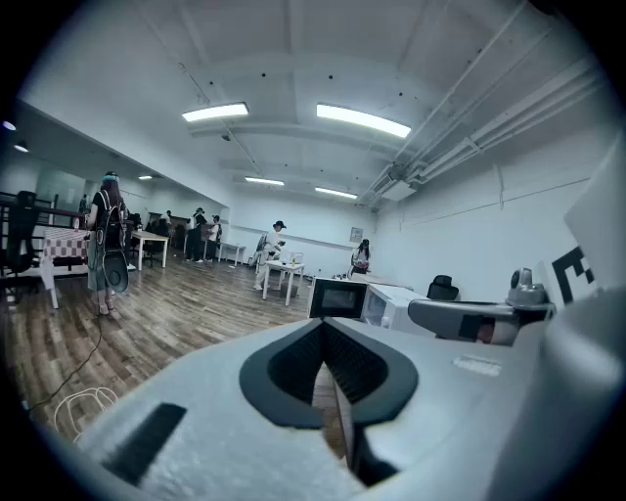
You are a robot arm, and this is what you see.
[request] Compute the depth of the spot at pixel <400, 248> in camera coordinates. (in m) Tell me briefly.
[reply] The spot at pixel <400, 248> sits about 3.50 m away.
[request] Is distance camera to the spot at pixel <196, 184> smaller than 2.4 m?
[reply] no
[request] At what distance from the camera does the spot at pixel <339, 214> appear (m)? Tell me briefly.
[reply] Close to 5.41 m.
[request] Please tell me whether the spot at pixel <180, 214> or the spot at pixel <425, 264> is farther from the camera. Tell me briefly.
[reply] It's the spot at pixel <180, 214>.
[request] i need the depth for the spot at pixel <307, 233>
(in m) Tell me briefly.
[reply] The spot at pixel <307, 233> sits about 5.40 m away.
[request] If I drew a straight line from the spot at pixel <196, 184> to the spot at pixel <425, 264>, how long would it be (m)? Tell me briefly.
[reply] The distance is about 5.87 m.
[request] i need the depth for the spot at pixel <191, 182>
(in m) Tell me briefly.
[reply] The spot at pixel <191, 182> sits about 3.05 m away.
